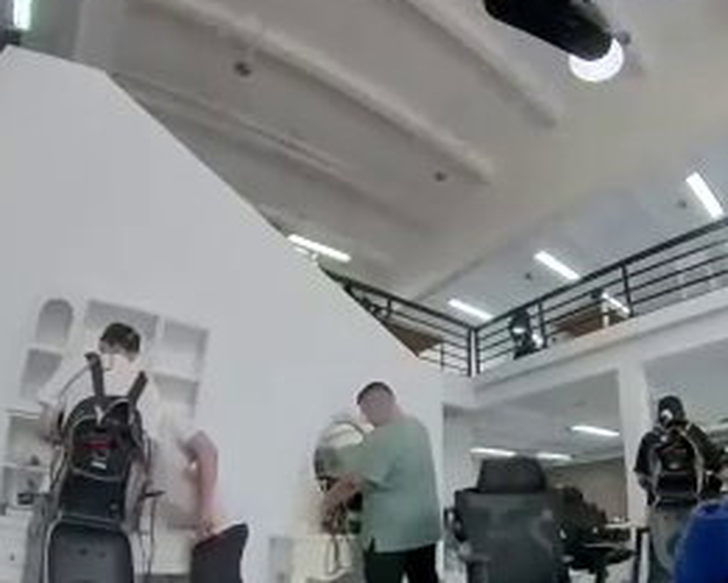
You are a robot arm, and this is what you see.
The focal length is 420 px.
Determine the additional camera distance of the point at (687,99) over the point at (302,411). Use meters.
roughly 1.05 m
